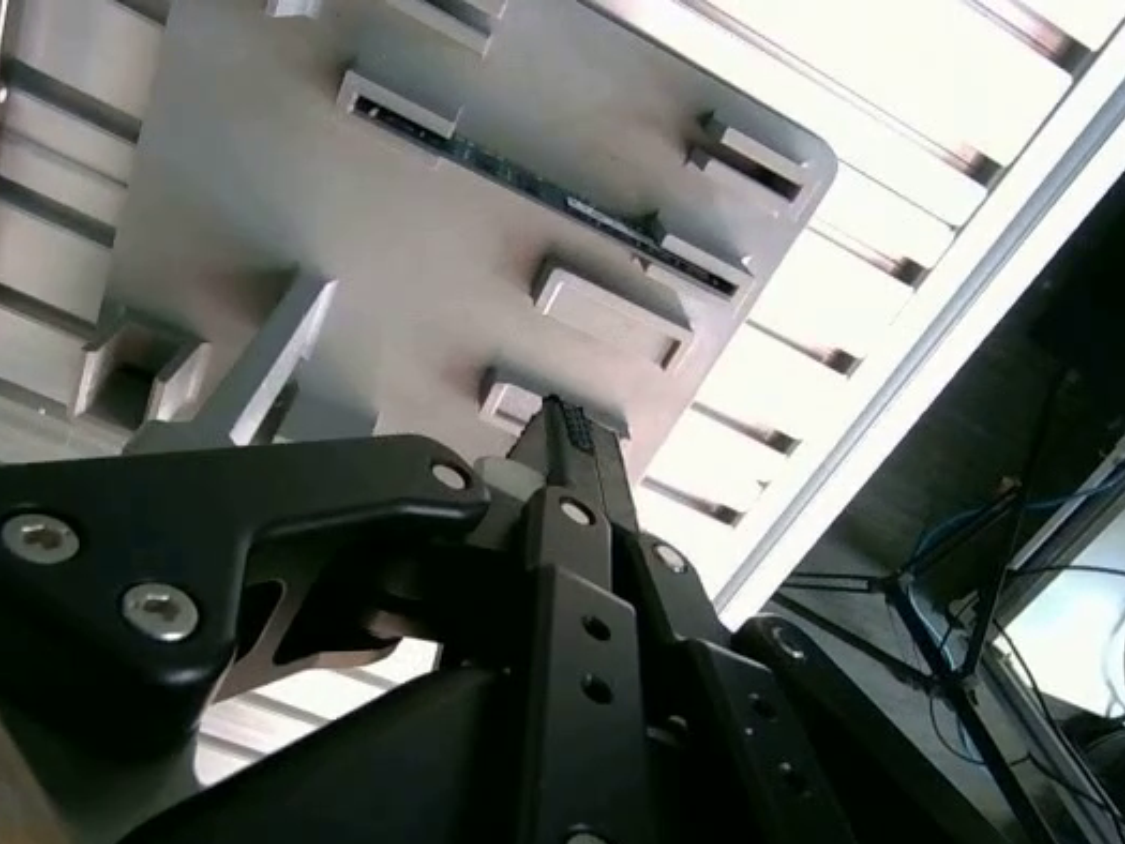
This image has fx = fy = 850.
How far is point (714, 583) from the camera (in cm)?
38.7
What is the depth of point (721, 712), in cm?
9.2
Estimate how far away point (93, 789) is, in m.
0.071
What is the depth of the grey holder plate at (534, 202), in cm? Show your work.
Real size ≈ 21.2 cm
Opposite edges: (146, 125), (756, 293)
Apparent size = √((756 − 146)² + (293 − 125)²) = 633 px
Distance from the camera = focal length × real size / apparent size = 850 × 21.2 / 633 = 28.5 cm
